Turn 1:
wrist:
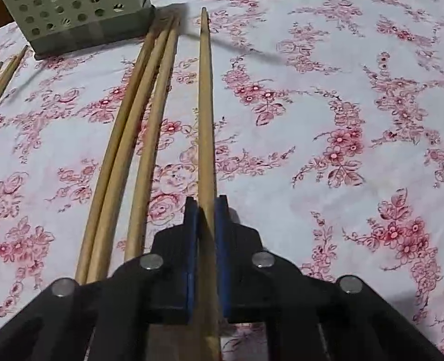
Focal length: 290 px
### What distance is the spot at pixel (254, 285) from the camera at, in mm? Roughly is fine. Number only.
75

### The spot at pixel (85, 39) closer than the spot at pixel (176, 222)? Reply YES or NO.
NO

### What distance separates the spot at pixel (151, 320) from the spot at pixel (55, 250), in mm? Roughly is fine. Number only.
94

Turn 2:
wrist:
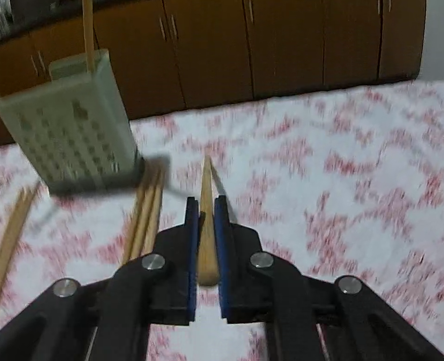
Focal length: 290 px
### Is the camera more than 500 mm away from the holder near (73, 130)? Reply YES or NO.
NO

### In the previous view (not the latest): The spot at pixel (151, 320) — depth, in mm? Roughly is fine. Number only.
67

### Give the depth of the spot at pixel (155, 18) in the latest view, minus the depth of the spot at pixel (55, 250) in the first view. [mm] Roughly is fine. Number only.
1046

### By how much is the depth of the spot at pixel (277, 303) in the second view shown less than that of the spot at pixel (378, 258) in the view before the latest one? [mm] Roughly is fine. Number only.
48

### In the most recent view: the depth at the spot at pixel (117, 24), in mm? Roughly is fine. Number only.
1169

